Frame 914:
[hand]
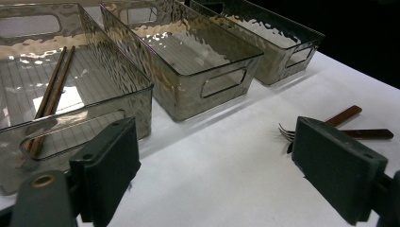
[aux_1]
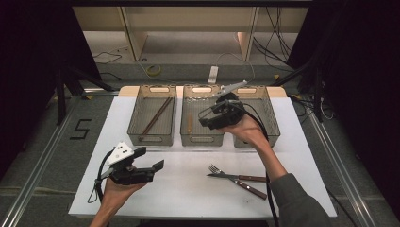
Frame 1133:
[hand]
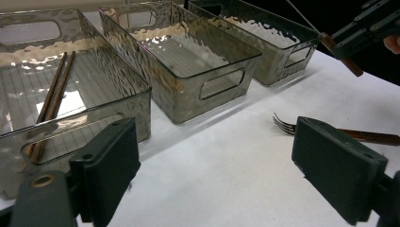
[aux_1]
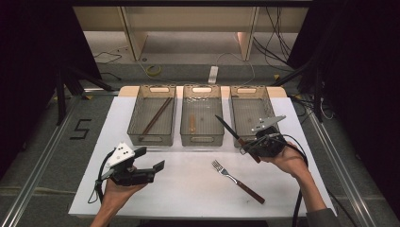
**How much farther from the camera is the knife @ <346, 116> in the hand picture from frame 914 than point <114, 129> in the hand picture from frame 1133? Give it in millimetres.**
243 millimeters

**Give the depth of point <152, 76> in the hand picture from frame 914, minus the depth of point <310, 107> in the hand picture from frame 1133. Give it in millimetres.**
-66 millimeters

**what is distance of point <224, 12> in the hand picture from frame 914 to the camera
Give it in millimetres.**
563 millimeters

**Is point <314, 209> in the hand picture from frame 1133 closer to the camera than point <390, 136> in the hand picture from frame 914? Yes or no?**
Yes

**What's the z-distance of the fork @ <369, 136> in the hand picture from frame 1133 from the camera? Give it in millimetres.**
302 millimeters

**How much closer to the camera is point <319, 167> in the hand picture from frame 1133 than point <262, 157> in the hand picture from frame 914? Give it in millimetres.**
180 millimeters

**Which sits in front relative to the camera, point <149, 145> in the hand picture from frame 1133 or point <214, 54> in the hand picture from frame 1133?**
Point <149, 145> in the hand picture from frame 1133

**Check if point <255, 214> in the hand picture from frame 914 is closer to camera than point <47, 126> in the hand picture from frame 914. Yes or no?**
No

